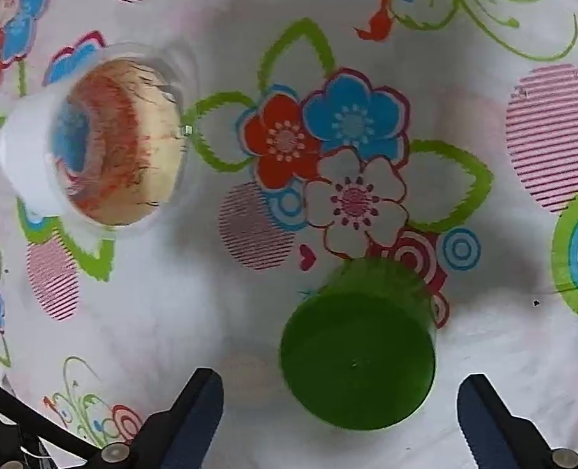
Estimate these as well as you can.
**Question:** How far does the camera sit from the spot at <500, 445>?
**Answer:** 7.2 cm.

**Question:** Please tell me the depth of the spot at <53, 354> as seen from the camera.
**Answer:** 23.4 cm.

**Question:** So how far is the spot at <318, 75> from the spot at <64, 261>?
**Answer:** 18.2 cm.

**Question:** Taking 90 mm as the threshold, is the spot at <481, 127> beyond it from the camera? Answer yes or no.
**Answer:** Yes.

